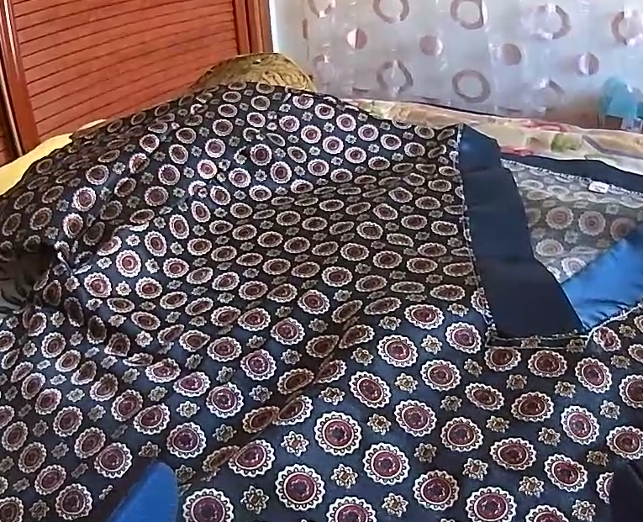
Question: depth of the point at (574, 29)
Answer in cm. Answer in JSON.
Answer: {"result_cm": 162.3}

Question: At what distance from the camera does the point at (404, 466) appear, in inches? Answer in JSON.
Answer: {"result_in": 5.2}

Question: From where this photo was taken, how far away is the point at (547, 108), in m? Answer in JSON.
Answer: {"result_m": 1.797}

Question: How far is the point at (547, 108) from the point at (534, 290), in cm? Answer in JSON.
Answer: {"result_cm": 187.3}

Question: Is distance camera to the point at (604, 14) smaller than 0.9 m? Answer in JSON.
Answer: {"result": false}

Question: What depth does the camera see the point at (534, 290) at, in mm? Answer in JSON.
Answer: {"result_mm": 189}

